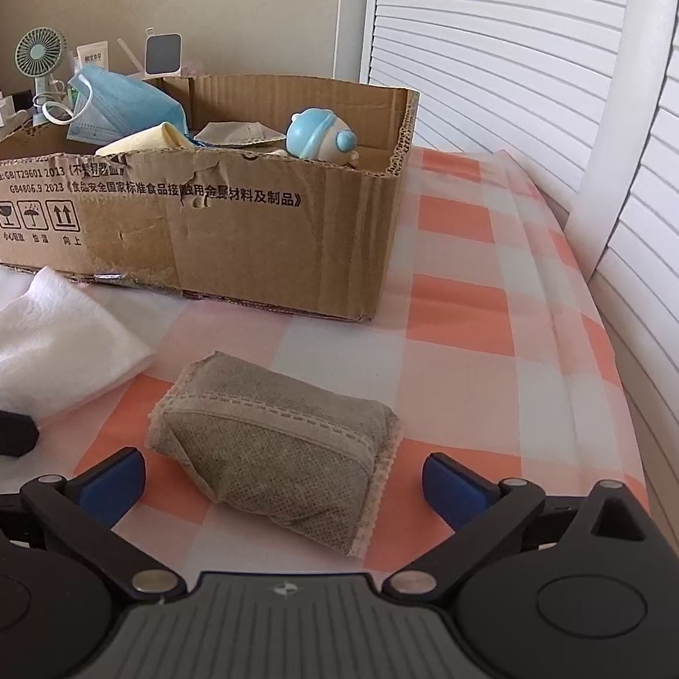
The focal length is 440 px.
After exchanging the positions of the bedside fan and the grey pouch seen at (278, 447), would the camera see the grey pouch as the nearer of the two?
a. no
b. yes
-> a
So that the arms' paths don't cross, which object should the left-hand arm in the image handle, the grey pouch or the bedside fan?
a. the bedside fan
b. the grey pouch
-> a
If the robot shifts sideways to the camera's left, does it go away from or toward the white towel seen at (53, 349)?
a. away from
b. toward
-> b
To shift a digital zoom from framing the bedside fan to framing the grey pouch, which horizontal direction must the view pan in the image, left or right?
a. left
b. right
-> b
